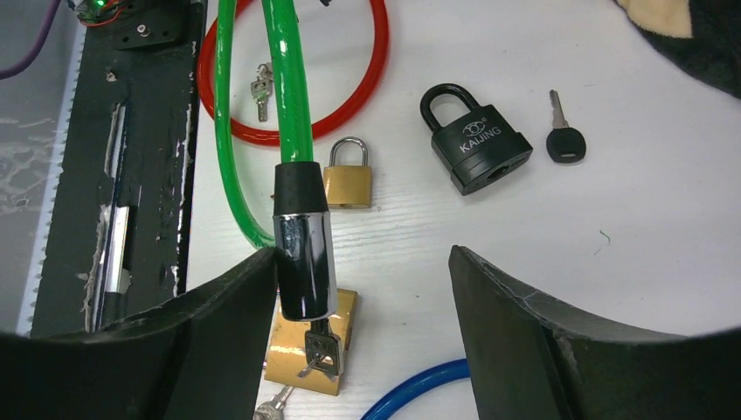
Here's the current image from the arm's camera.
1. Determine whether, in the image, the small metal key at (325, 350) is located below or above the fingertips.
below
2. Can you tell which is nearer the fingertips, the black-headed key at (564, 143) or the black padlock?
black padlock
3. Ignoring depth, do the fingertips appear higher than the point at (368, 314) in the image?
yes
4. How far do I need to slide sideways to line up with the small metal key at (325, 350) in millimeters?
14 to the left
